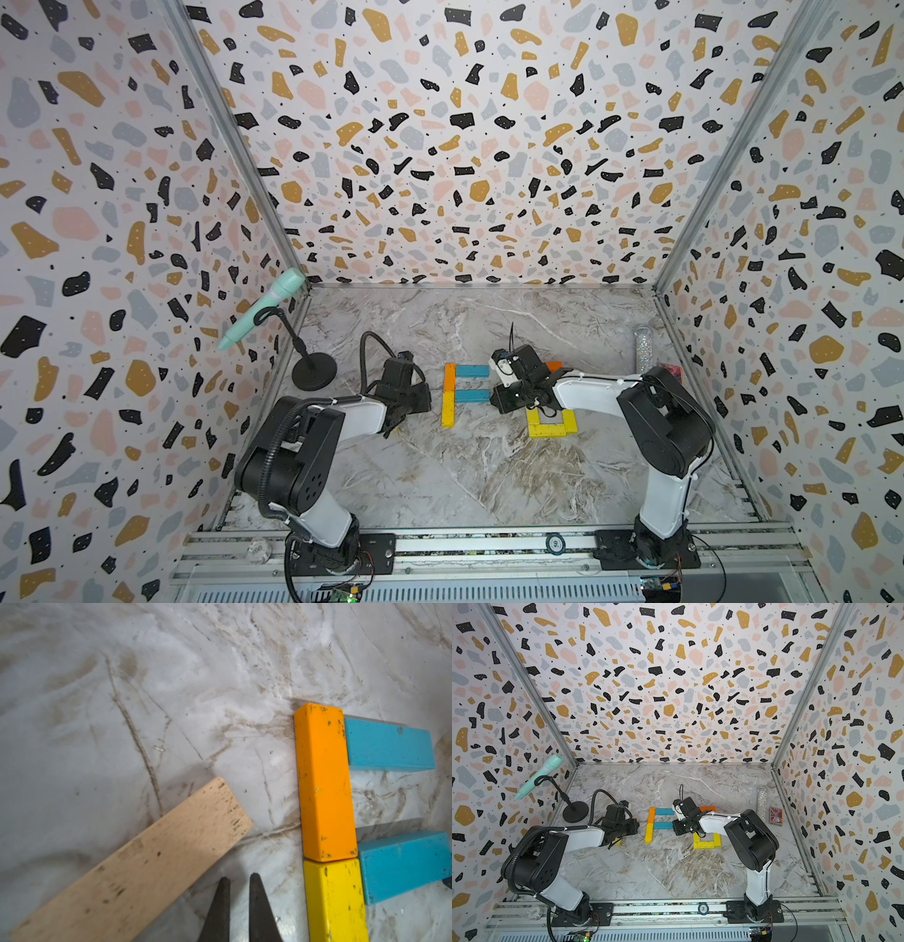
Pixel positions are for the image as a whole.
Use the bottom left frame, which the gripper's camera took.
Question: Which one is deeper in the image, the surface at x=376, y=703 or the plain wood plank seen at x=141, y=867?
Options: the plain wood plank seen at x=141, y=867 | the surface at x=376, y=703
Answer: the surface at x=376, y=703

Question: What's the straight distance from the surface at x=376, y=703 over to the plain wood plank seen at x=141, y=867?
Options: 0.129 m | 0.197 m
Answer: 0.197 m

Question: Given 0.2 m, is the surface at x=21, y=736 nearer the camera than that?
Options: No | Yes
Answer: Yes

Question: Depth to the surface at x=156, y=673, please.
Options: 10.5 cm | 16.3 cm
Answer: 10.5 cm

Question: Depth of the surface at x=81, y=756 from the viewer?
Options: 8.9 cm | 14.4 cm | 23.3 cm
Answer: 8.9 cm

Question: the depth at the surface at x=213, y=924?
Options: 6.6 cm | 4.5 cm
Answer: 6.6 cm

